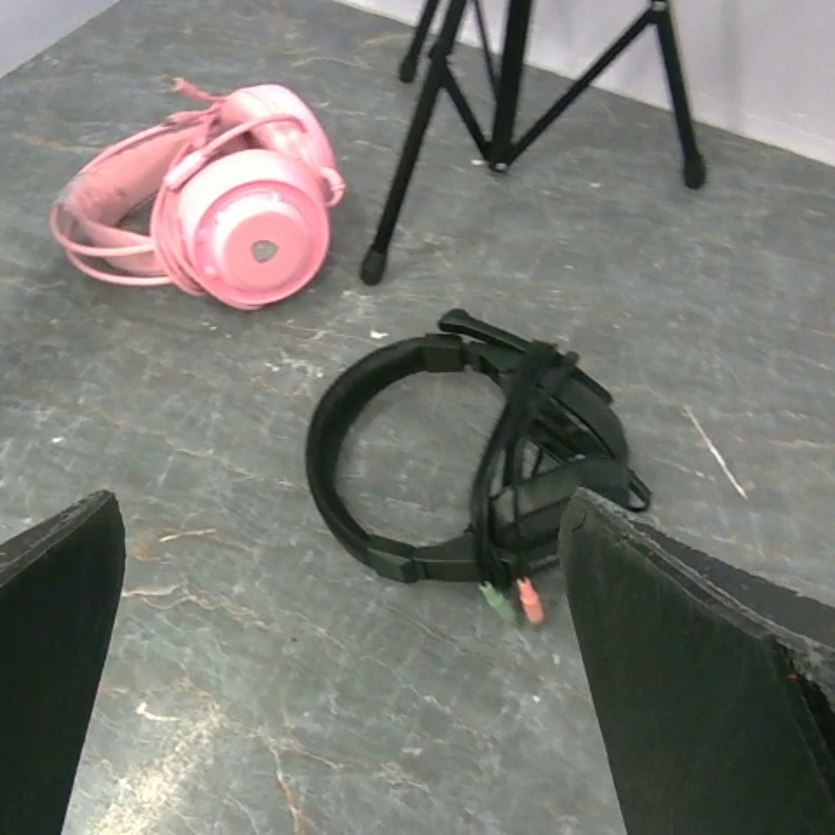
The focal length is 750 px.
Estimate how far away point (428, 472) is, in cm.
46.8
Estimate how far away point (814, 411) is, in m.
0.478
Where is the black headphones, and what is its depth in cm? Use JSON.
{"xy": [561, 418], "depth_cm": 40.2}
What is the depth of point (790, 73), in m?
0.599
